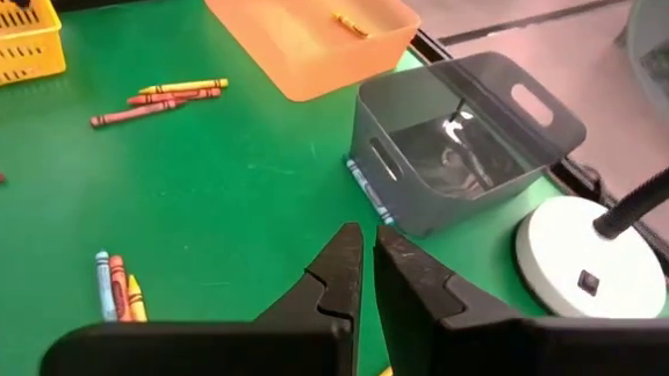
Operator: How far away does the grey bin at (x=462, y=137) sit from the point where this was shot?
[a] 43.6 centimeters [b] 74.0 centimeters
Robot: a
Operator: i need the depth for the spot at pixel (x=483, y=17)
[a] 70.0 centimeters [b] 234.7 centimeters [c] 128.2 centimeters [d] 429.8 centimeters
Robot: b
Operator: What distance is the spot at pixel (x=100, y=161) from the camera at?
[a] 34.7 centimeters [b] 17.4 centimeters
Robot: a
